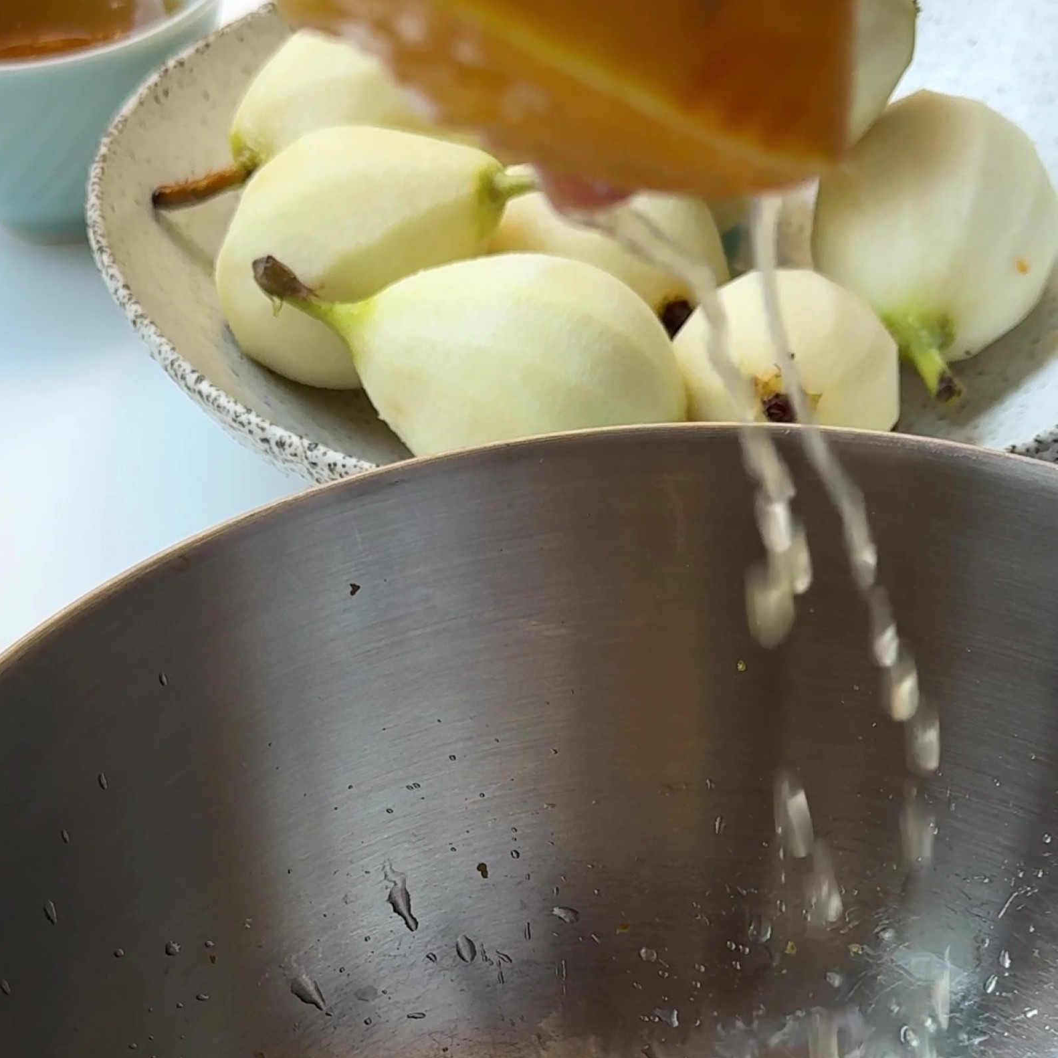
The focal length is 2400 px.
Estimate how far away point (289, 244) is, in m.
0.524
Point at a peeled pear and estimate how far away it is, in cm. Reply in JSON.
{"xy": [499, 348], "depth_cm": 48.8}
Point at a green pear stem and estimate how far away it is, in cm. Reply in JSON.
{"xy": [297, 293], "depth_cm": 52.1}
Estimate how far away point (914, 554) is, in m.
0.474
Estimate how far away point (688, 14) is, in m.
0.332
